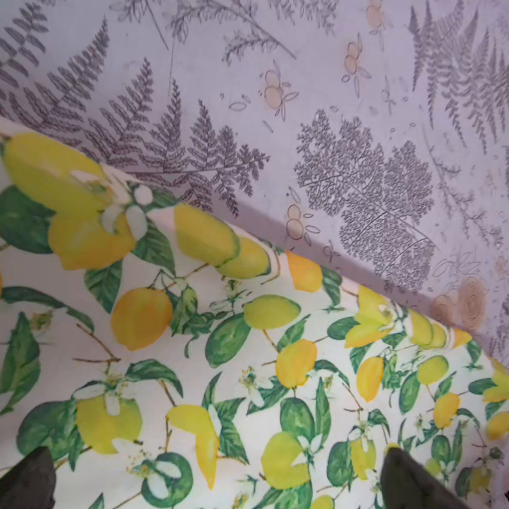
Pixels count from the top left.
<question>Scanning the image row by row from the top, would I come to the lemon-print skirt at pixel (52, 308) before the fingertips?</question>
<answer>Yes.</answer>
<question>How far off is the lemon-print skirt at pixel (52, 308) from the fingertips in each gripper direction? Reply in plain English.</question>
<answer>5.2 centimeters to the left, 3.2 centimeters up and 2.5 centimeters forward in the gripper frame.</answer>
